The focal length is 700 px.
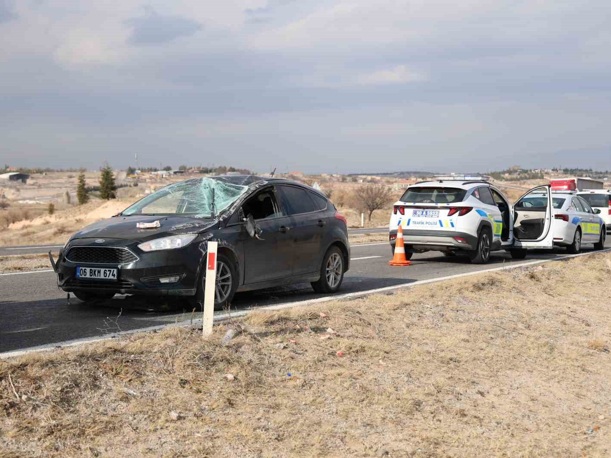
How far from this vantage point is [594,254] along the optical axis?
18332 millimetres

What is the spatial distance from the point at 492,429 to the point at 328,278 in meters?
4.72

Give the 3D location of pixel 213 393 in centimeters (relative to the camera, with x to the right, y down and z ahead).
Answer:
(-73, 131, 558)

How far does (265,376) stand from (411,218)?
9.90 meters

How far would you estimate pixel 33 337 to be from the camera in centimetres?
685

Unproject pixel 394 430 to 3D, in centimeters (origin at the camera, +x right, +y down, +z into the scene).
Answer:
(71, 161, 562)

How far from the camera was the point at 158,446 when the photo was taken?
4.67 meters

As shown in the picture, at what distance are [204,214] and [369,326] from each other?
2.46m

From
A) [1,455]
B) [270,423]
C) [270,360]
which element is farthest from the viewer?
[270,360]

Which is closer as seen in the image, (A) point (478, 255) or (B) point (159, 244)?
(B) point (159, 244)

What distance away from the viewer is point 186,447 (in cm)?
472

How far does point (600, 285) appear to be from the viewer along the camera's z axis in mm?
13632

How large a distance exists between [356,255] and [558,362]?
10.3 metres

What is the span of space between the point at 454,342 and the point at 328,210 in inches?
127

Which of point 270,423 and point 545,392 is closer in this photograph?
point 270,423

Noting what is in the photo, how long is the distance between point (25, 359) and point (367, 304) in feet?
15.9

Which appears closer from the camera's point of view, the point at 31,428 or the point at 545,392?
the point at 31,428

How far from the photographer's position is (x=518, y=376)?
7.61 meters

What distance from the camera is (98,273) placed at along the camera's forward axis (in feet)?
25.8

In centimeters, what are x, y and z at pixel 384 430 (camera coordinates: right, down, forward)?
(63, 160, 559)

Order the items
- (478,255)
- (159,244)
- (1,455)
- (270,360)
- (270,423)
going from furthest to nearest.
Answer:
(478,255), (159,244), (270,360), (270,423), (1,455)

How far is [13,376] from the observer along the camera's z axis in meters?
5.08

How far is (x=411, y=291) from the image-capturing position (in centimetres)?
1049
